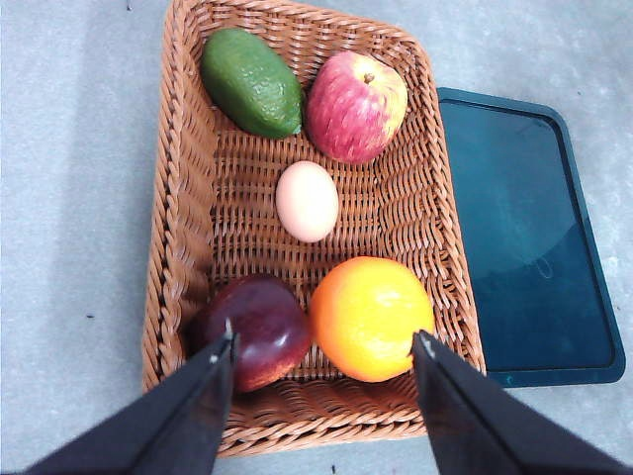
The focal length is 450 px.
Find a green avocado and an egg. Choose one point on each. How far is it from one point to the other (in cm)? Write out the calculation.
Green avocado: at (249, 81), depth ≈ 30.0 cm
Egg: at (307, 197), depth ≈ 29.7 cm
Offset in the image plane ≈ 8.6 cm
Depth offset = 30.0 - 29.7 = 0.3 cm
Distance = √(offset in the image plane² + depth offset²) = √(8.6² + 0.3²) = 8.6 cm
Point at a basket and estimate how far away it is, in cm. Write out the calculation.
Pixel: (219, 232)
Edges: (155, 195), (450, 178)
Size in the image = √((450 - 155)² + (195 - 178)²) = 295 px
Real size ≈ 20.0 cm
Distance from the camera = focal length · real size / size in the image = 450 · 20.0 / 295 = 30.5 cm
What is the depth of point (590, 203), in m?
0.451
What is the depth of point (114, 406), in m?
0.267
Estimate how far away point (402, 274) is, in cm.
27.8
